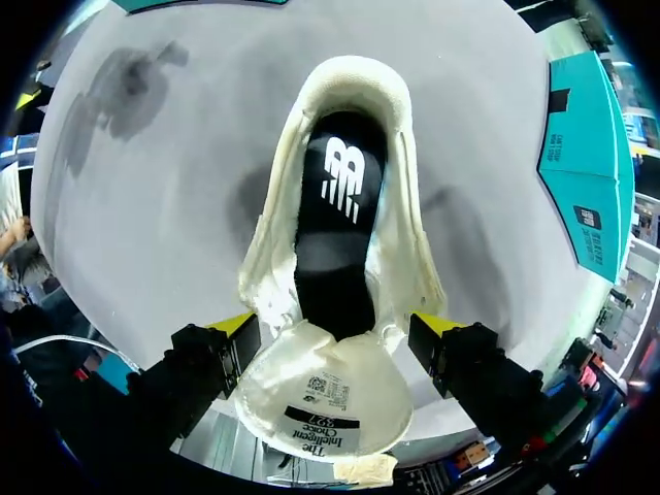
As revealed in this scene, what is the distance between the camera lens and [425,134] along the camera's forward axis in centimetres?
18.3

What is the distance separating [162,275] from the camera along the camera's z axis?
197mm

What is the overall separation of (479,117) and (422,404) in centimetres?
46.5

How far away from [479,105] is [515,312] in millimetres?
325

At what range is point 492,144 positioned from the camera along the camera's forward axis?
18.9 centimetres

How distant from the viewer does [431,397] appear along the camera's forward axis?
292 millimetres

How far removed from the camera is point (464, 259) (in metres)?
0.22

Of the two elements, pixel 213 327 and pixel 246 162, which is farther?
pixel 246 162

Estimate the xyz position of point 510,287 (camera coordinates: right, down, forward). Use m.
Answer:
(0.265, 0.075, 0.243)

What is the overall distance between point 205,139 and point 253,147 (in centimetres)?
5.2

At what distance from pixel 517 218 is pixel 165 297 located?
463mm

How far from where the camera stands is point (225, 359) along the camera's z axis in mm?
65

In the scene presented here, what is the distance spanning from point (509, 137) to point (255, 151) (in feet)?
0.97

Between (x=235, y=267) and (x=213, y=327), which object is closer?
(x=213, y=327)

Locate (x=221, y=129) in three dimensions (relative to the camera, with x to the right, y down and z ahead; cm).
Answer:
(-10.6, -10.1, 16.7)

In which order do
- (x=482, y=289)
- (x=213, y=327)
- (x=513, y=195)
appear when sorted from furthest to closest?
(x=482, y=289) > (x=513, y=195) > (x=213, y=327)

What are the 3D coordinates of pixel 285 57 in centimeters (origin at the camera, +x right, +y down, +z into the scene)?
(-4.7, -17.3, 15.3)

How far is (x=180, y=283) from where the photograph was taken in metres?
0.20

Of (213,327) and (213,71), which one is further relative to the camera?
(213,71)

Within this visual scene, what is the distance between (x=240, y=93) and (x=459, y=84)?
0.23 meters

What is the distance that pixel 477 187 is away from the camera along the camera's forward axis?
201mm

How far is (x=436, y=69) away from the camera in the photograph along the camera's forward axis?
0.539 ft

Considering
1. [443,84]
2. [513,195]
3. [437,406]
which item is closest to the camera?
[443,84]
